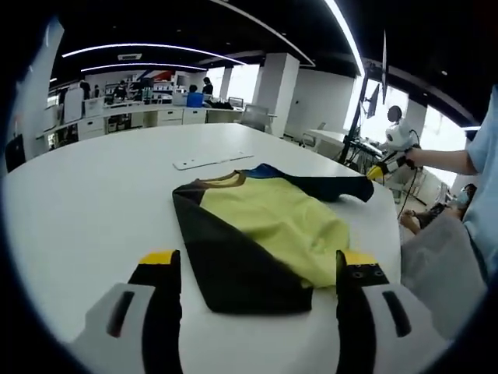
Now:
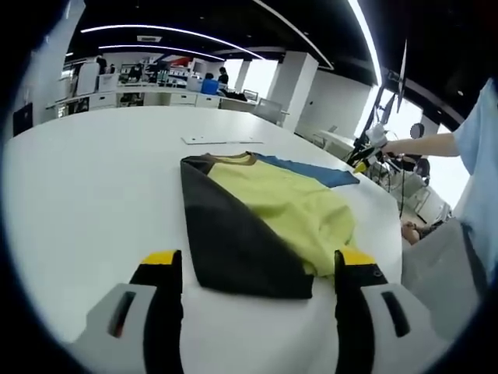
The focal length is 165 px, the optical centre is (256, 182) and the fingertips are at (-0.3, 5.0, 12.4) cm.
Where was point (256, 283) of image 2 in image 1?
[258, 302]
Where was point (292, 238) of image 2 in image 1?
[287, 257]
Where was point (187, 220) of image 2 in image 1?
[187, 253]
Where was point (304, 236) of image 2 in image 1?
[299, 255]
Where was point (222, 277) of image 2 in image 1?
[226, 301]
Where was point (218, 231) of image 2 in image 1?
[216, 260]
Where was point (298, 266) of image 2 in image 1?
[296, 281]
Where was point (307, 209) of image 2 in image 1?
[300, 226]
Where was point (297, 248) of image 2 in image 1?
[293, 267]
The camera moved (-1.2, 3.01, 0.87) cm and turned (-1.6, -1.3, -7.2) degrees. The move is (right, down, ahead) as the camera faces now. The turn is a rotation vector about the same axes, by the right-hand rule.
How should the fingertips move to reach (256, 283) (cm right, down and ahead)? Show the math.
Match in image 1: (258, 302)
Lens distortion: too large to triangulate
Depth by eye ≈ 14.3 cm
Right of the camera ≈ 0.0 cm
Down from the camera ≈ 10.1 cm
From the fingertips = (right, down, depth) - fingertips = (0.0, 10.1, 14.3) - (-0.3, 5.0, 12.4) = (0.3, 5.1, 1.9) cm
Between the fingers? no
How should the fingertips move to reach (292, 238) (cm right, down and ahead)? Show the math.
Match in image 1: (287, 257)
Lens distortion: too large to triangulate
Depth by eye ≈ 19.6 cm
Right of the camera ≈ 4.5 cm
Down from the camera ≈ 6.9 cm
From the fingertips = (right, down, depth) - fingertips = (4.5, 6.9, 19.6) - (-0.3, 5.0, 12.4) = (4.8, 1.9, 7.2) cm
Between the fingers? no
